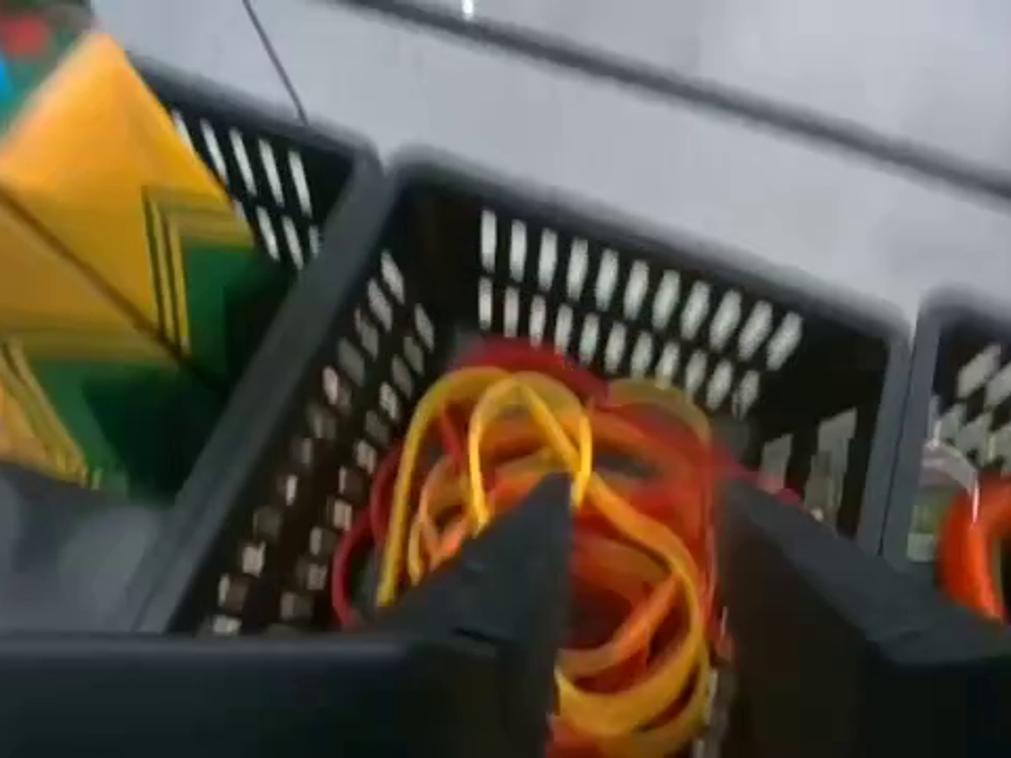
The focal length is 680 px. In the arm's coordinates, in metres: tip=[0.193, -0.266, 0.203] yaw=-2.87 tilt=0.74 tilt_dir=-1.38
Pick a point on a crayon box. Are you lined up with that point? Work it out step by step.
Crayon box: pixel (49, 251)
Where the gripper would land if lowered straight down: (621, 543)
Error right in the picture: about -0.088 m
Error up in the picture: about 0.028 m
Picture right, in the arm's axes = (cos(yaw), sin(yaw)) = (cos(-2.87), sin(-2.87)) = (-0.963, -0.268)
Picture up, in the arm's axes = (-sin(yaw), cos(yaw)) = (0.268, -0.963)
Move = error right * picture right + error up * picture up = -0.088 * (-0.963, -0.268) + 0.028 * (0.268, -0.963) = (0.092, -0.003) m
Goal = tip + move = (0.193, -0.266) + (0.092, -0.003) = (0.285, -0.269) m
Distance to move = sqrt(0.092^2 + (-0.003)^2) = 0.092 m
Lined up (within 0.02 m)? 0.092 >= 0.02, so no
